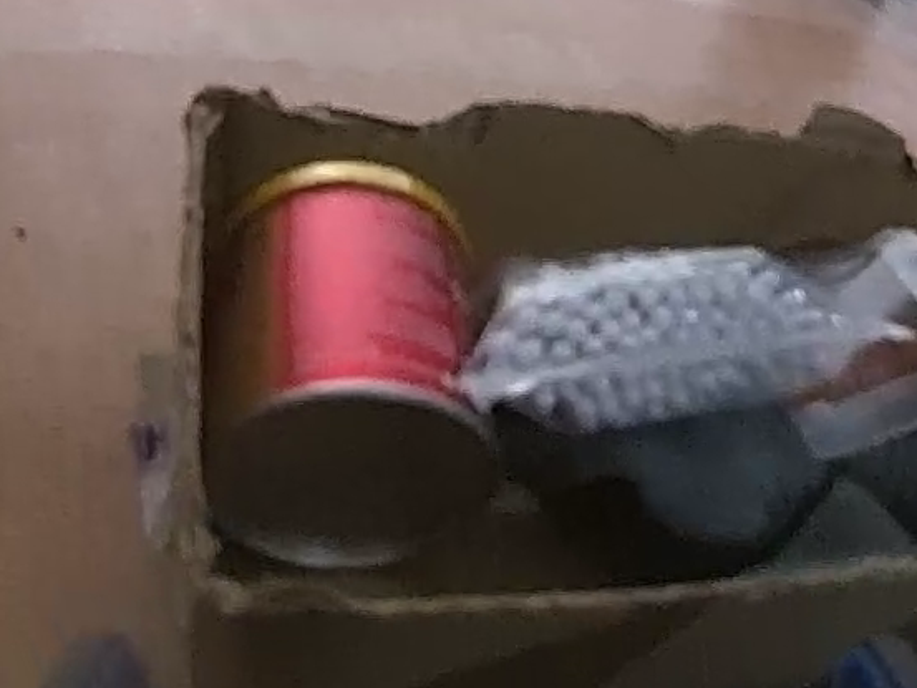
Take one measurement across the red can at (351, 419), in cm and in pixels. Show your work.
Real size: about 8.0 cm
Opposite edges: (351, 161), (351, 567)
Size in the image = 567 - 161 = 406 px
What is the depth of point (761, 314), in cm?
19.8
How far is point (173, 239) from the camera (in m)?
0.269
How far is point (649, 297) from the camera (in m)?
0.195
